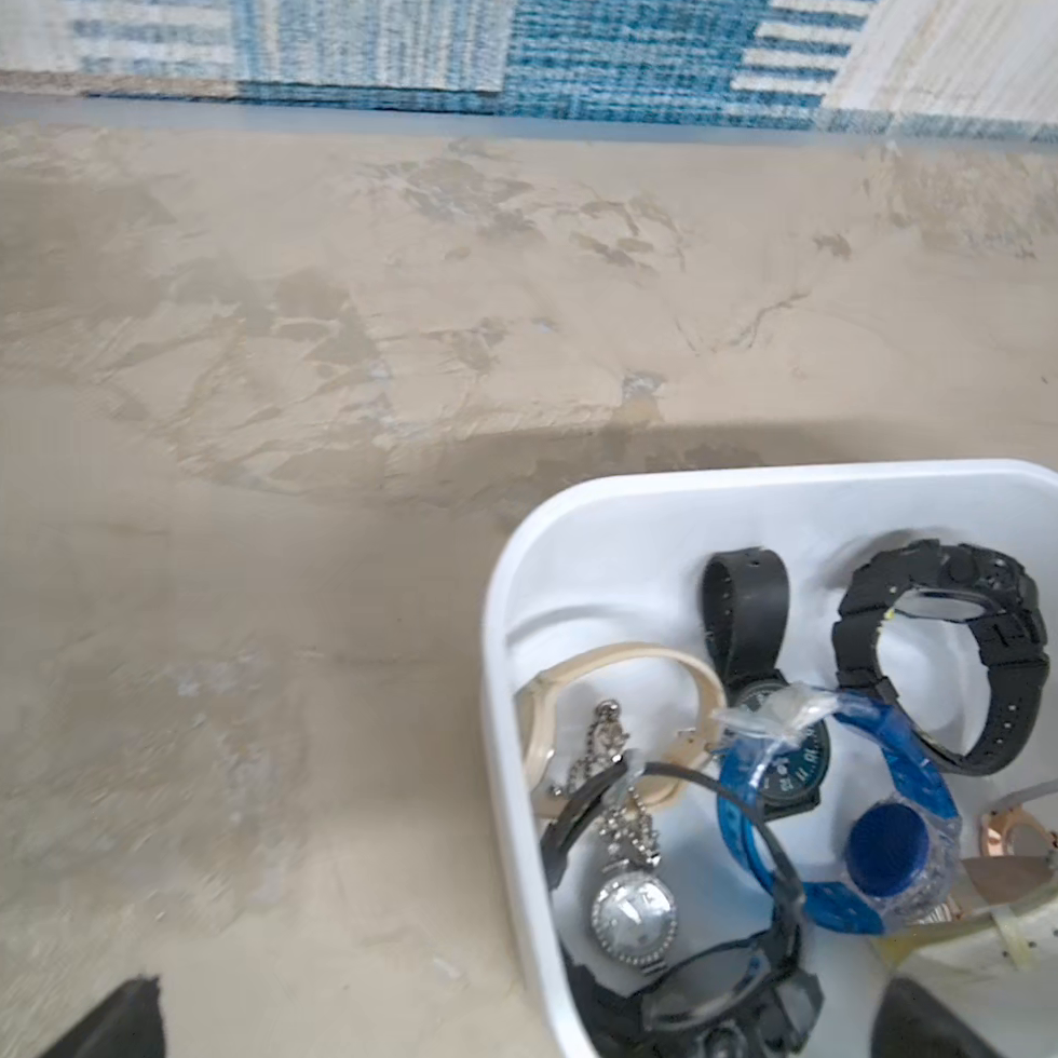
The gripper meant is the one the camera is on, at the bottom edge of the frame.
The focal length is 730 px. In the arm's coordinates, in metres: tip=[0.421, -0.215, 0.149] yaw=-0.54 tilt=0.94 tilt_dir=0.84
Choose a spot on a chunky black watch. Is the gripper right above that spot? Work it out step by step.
Chunky black watch: pixel (927, 580)
Spot straight below the gripper: (414, 990)
Error right in the image ≈ 0.166 m
Error up in the image ≈ 0.118 m
Image right, in the arm's axes = (cos(yaw), sin(yaw)) = (cos(-0.54), sin(-0.54)) = (0.858, -0.514)
Image up, in the arm's axes = (-sin(yaw), cos(yaw)) = (0.514, 0.858)
Move = error right · image right + error up · image up = 0.166 · (0.858, -0.514) + 0.118 · (0.514, 0.858) = (0.203, 0.016) m
Goal = tip + move = (0.421, -0.215) + (0.203, 0.016) = (0.624, -0.199) m
Distance to move = √(0.203² + 0.016²) = 0.204 m
Lined up (within 0.02 m)? 0.204 ≥ 0.02, so no
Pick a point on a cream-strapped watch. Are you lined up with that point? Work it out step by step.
Cream-strapped watch: pixel (539, 696)
Spot straight below the gripper: (414, 990)
Error right in the image ≈ 0.028 m
Error up in the image ≈ 0.072 m
Image right, in the arm's axes = (cos(yaw), sin(yaw)) = (cos(-0.54), sin(-0.54)) = (0.858, -0.514)
Image up, in the arm's axes = (-sin(yaw), cos(yaw)) = (0.514, 0.858)
Move = error right · image right + error up · image up = 0.028 · (0.858, -0.514) + 0.072 · (0.514, 0.858) = (0.061, 0.047) m
Goal = tip + move = (0.421, -0.215) + (0.061, 0.047) = (0.482, -0.168) m
Distance to move = √(0.061² + 0.047²) = 0.077 m
Lined up (within 0.02 m)? 0.077 ≥ 0.02, so no
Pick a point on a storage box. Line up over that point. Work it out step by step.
Storage box: pixel (596, 575)
Spot straight below the gripper: (414, 990)
Error right in the image ≈ 0.052 m
Error up in the image ≈ 0.119 m
Image right, in the arm's axes = (cos(yaw), sin(yaw)) = (cos(-0.54), sin(-0.54)) = (0.858, -0.514)
Image up, in the arm's axes = (-sin(yaw), cos(yaw)) = (0.514, 0.858)
Move = error right · image right + error up · image up = 0.052 · (0.858, -0.514) + 0.119 · (0.514, 0.858) = (0.106, 0.075) m
Goal = tip + move = (0.421, -0.215) + (0.106, 0.075) = (0.527, -0.140) m
Distance to move = √(0.106² + 0.075²) = 0.130 m
Already lined up (within 0.02 m)? 0.130 ≥ 0.02, so no
